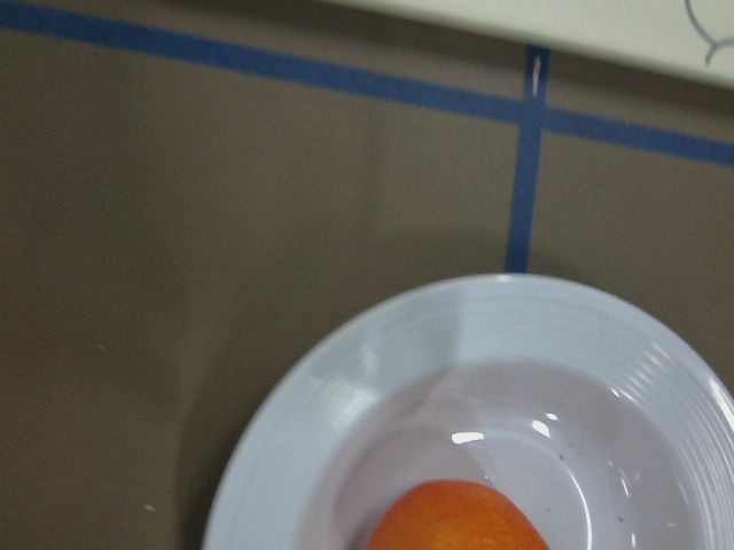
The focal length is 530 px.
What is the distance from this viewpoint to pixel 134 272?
20.2cm

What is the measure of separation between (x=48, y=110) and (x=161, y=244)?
0.06 meters

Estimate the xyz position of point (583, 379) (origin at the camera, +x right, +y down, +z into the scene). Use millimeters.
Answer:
(80, 38, 198)

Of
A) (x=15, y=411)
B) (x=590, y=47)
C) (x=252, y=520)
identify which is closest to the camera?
(x=252, y=520)

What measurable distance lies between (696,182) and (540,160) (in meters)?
0.07

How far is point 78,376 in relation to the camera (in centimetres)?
19.9

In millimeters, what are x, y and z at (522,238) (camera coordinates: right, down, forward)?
(65, -17, 225)

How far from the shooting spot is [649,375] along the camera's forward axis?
196 millimetres

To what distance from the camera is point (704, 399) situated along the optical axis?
7.77 inches

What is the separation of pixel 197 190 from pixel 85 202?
1.62 inches

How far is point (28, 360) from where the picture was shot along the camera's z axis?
7.74 inches

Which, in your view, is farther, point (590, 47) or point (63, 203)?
point (590, 47)

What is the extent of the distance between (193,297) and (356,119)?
9.5cm

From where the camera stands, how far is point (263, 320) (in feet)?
0.68

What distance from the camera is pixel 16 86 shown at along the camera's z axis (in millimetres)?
196

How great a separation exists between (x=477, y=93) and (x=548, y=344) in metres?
0.11

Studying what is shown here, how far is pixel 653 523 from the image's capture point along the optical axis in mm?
207

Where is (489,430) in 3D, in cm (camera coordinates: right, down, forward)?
(4.7, 5.9, 20.8)

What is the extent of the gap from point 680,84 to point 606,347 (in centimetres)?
12.9

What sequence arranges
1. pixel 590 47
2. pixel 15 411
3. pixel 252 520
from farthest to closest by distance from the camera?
pixel 590 47 > pixel 15 411 > pixel 252 520

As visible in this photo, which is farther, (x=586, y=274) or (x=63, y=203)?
(x=586, y=274)

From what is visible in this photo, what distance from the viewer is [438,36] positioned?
21.8 cm

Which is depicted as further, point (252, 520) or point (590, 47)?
point (590, 47)
